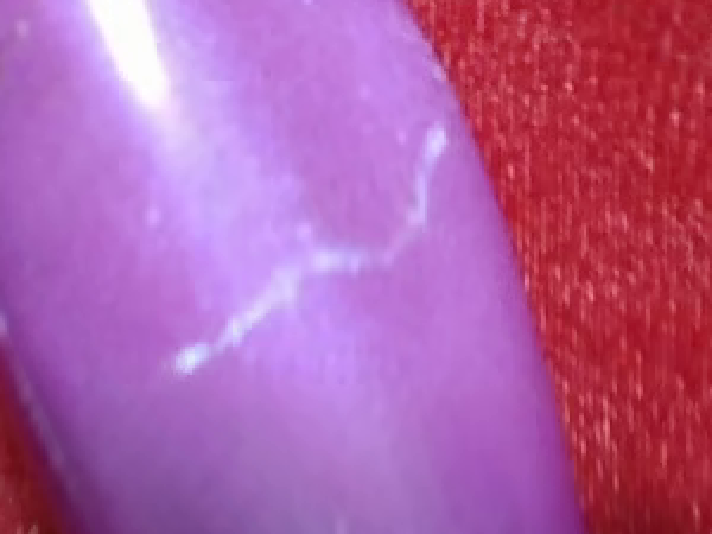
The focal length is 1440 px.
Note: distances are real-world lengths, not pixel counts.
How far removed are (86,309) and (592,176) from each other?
0.074 meters

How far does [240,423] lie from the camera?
11.1 cm

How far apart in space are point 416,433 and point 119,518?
0.025 metres

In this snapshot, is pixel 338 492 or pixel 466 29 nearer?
pixel 338 492

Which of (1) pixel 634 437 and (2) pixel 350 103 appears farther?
(1) pixel 634 437

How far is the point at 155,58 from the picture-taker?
0.347 ft

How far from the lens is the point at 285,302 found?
109mm

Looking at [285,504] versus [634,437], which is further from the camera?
[634,437]

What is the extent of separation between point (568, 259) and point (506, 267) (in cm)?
4.2

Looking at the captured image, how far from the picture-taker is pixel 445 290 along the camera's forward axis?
0.381ft

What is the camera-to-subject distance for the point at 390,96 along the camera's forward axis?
0.380 ft

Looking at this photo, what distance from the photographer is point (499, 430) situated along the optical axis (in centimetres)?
11.9

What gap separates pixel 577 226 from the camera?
0.541 ft

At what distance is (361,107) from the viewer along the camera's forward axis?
113 mm

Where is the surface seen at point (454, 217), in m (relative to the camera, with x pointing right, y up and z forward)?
(0.008, 0.004, 0.118)

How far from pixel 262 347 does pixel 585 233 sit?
6.5cm

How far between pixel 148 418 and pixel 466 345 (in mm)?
26

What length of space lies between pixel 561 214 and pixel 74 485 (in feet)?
0.232

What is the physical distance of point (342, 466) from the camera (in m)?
0.113

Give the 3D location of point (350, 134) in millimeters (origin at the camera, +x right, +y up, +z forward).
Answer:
(0, 10, 112)

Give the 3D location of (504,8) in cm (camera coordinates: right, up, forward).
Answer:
(1.7, 2.9, 16.3)
